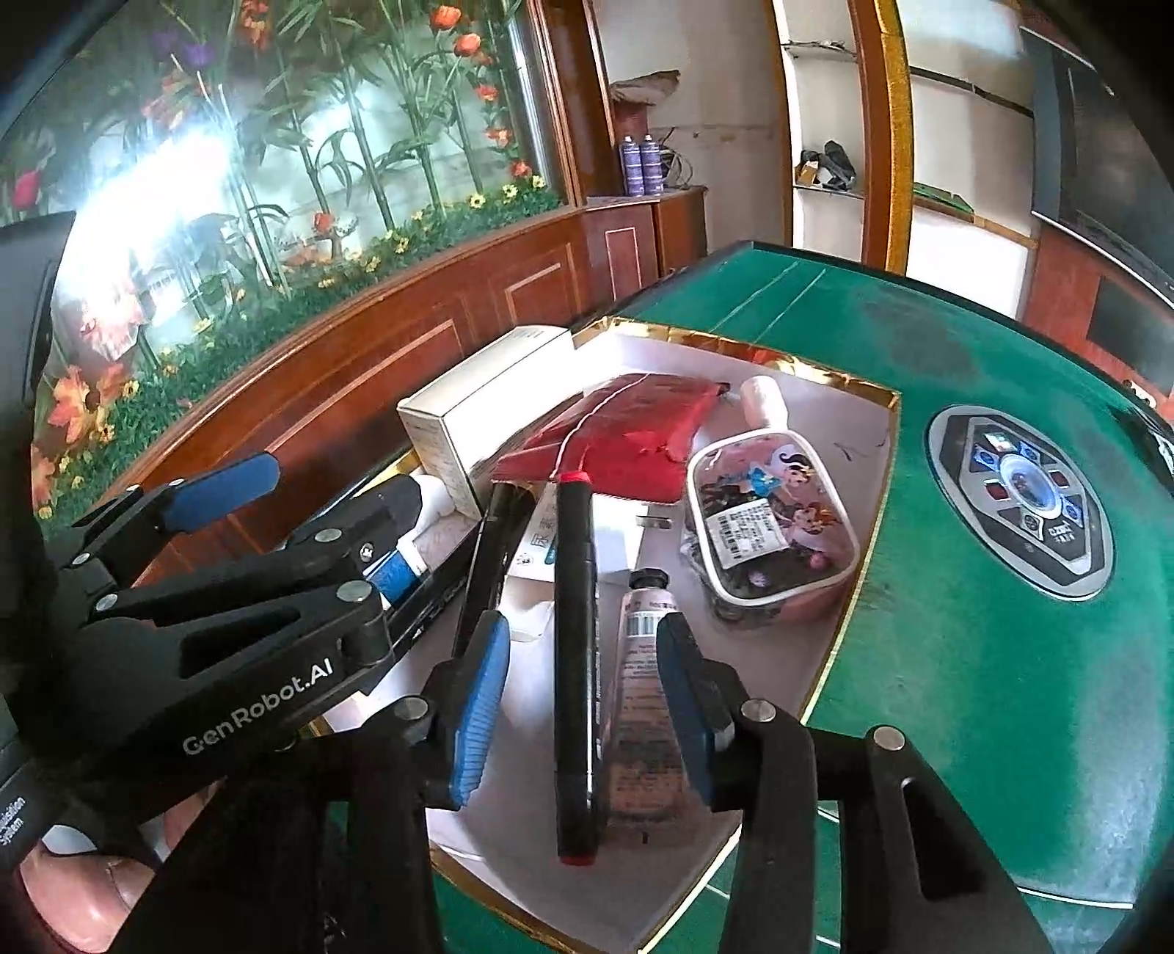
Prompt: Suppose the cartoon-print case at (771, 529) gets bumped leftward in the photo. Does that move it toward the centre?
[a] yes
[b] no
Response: a

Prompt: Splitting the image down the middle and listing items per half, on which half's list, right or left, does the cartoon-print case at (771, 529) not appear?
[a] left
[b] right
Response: a

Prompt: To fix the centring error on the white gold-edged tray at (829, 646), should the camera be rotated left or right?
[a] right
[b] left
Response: a

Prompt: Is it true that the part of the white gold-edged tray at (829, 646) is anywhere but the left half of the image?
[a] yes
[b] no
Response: a

